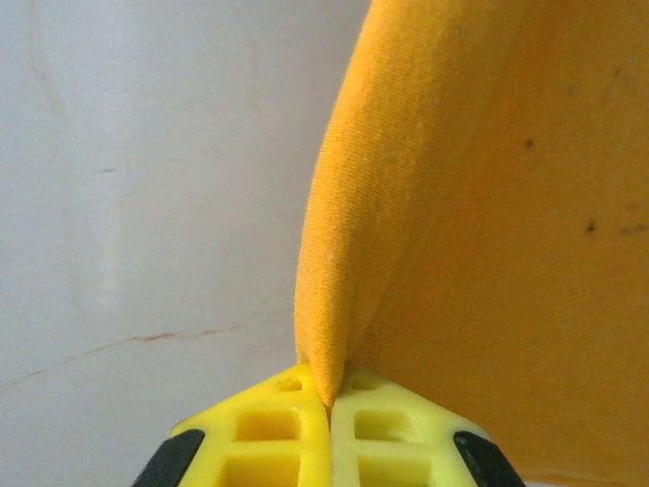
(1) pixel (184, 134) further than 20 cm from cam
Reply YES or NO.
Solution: NO
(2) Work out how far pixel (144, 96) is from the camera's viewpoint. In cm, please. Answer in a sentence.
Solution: The camera is separated from pixel (144, 96) by 12.8 cm.
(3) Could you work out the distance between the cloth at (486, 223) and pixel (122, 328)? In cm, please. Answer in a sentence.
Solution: The segment joining the cloth at (486, 223) and pixel (122, 328) has a length of 13.1 cm.
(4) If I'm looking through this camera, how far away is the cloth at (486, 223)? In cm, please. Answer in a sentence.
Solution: The estimated depth of the cloth at (486, 223) from the camera is 13.1 cm.
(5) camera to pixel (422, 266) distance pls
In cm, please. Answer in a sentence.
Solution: Along the camera's viewing axis, pixel (422, 266) is 12.4 cm out.
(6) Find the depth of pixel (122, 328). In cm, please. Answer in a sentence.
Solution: Pixel (122, 328) sits 14.1 cm from the camera.
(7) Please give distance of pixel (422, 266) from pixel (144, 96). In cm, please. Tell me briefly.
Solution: Straight-line distance, pixel (422, 266) to pixel (144, 96): 10.4 cm.
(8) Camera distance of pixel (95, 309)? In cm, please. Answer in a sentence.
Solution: Measured from the camera, pixel (95, 309) is 14.0 cm away.
